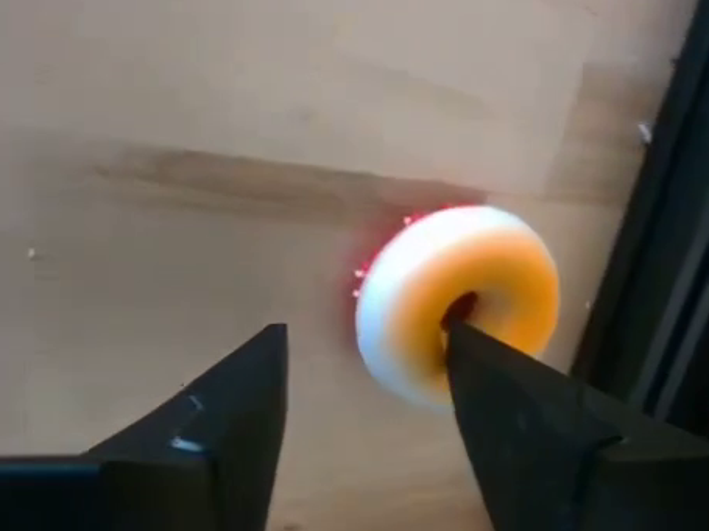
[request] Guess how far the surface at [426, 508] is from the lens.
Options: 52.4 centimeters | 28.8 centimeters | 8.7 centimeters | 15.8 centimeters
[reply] 15.8 centimeters
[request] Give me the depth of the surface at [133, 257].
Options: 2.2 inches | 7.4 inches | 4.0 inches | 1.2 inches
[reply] 4.0 inches
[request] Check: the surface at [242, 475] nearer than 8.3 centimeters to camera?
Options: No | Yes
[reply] Yes
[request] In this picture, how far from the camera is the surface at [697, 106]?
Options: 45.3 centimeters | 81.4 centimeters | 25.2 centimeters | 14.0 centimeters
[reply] 14.0 centimeters
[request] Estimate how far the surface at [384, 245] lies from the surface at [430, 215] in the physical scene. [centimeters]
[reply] 1.3 centimeters
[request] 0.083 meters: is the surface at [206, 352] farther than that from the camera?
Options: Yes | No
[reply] Yes
